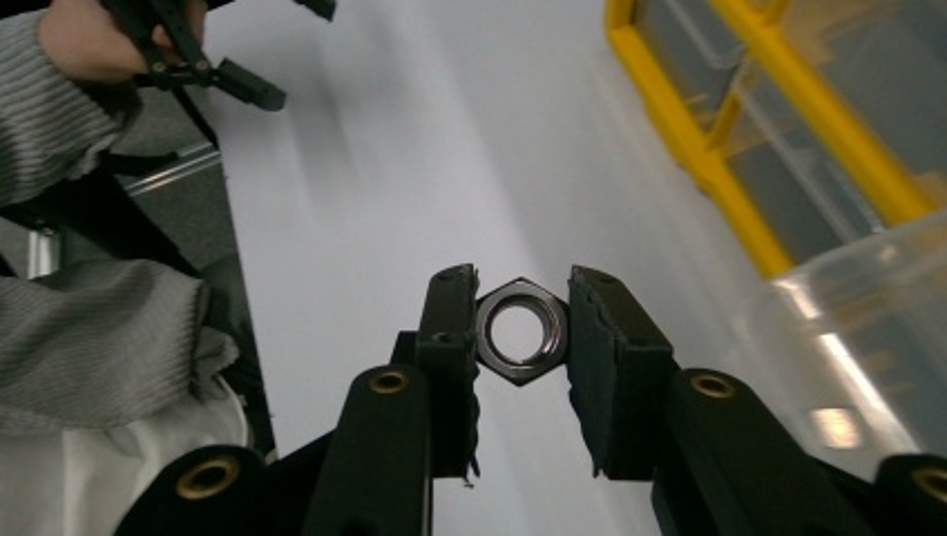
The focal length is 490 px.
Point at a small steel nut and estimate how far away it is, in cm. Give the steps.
Location: (521, 293)
Edges: (521, 280), (521, 385)
Span in the image = 385 - 280 = 105 px
Actual span ≈ 2.0 cm
Distance = focal length * actual span / span in the image = 490 * 2.0 / 105 = 9.3 cm
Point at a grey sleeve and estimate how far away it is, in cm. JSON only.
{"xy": [63, 121], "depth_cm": 35.6}
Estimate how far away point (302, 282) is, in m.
0.352
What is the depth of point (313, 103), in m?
0.417
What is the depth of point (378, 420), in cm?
6.1
